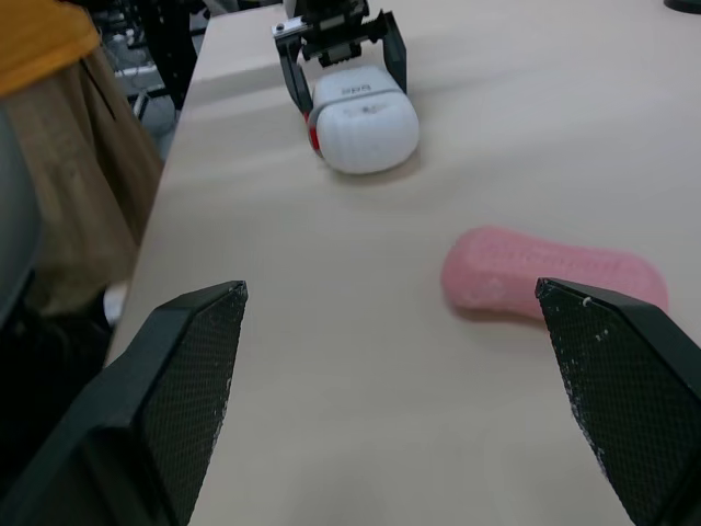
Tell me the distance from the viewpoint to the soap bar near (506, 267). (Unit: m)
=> Close to 0.182 meters.
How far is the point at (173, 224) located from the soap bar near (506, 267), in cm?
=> That's roughly 21.2 centimeters.
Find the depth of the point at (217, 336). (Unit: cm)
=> Maybe 8.2 centimeters.
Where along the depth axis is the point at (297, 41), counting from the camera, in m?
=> Somewhere near 0.339 meters.
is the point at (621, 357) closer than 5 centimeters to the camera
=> No
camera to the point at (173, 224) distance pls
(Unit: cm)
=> I'd say 28.3 centimeters.
